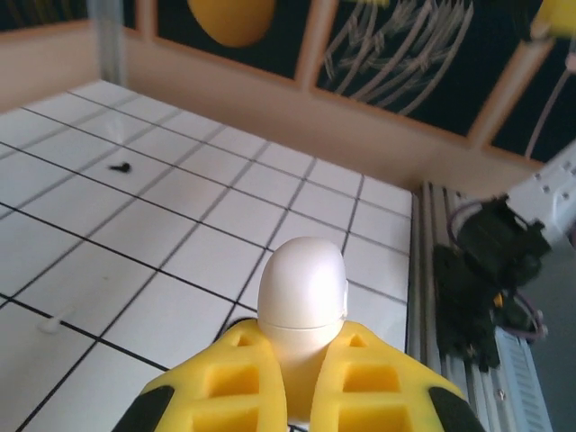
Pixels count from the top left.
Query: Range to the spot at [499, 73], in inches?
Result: 23.6 inches
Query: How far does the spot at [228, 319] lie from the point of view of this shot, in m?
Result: 0.386 metres
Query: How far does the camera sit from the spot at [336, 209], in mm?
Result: 591 millimetres
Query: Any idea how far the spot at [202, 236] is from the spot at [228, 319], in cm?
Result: 13.3 centimetres
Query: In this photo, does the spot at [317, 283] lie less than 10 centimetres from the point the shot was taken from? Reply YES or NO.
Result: YES
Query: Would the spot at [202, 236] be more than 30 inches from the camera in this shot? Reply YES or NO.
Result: NO
